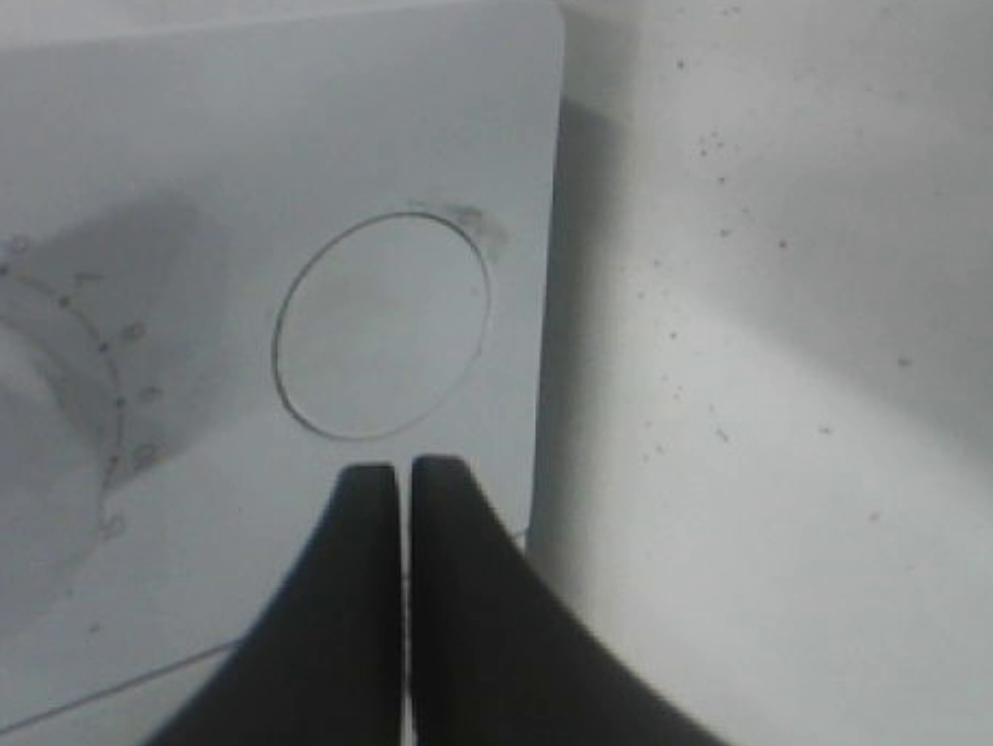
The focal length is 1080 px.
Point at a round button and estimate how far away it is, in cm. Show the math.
Pixel: (384, 319)
Edges: (294, 413), (467, 240)
Span in pixels = √((467 − 294)² + (413 − 240)²) = 245 px
Actual span ≈ 3.5 cm
Depth = focal length × actual span ÷ span in pixels = 1080 × 3.5 ÷ 245 = 15.4 cm
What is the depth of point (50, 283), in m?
0.129
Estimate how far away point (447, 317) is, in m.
0.159
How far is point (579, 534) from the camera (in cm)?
20.2
